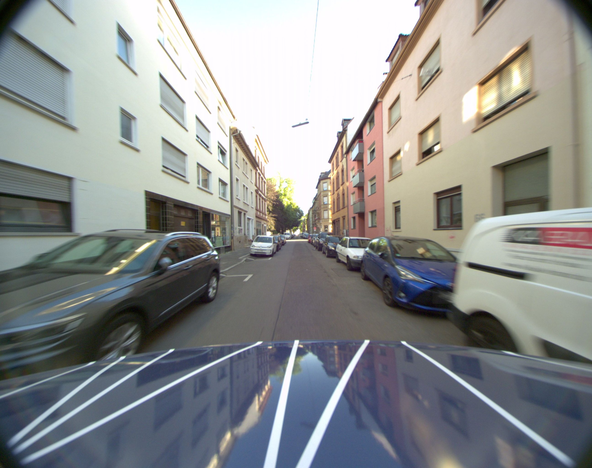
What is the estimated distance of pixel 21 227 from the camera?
14.6 ft

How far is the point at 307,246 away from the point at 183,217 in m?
16.2

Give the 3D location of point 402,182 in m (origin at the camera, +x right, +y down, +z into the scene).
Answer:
(6.17, -3.19, 12.24)

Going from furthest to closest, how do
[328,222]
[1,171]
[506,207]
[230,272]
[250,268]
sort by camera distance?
[328,222] → [250,268] → [230,272] → [506,207] → [1,171]

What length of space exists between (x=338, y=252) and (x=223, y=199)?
34.5ft

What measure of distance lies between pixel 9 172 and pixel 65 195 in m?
1.05

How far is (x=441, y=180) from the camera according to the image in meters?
8.86

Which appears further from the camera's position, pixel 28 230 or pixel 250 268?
pixel 250 268

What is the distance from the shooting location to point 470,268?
248 centimetres

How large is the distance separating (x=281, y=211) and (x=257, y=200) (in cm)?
2583

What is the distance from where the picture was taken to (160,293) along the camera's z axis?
305 cm

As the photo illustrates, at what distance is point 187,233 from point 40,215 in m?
6.33

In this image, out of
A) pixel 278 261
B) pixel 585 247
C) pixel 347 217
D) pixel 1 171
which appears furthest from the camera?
pixel 347 217

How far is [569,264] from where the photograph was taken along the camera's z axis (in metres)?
1.63

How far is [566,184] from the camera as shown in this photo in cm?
474

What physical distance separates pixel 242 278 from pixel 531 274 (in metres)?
7.84

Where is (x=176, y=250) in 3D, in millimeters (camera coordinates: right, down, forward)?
(-2218, 257, 3836)

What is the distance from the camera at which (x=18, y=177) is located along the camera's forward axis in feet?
14.3

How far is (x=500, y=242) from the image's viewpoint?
7.29ft

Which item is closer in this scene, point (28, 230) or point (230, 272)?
point (28, 230)

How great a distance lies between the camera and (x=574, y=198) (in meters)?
4.52

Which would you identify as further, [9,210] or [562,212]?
[562,212]

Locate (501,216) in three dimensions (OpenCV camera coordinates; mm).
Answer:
(6410, -608, 6529)
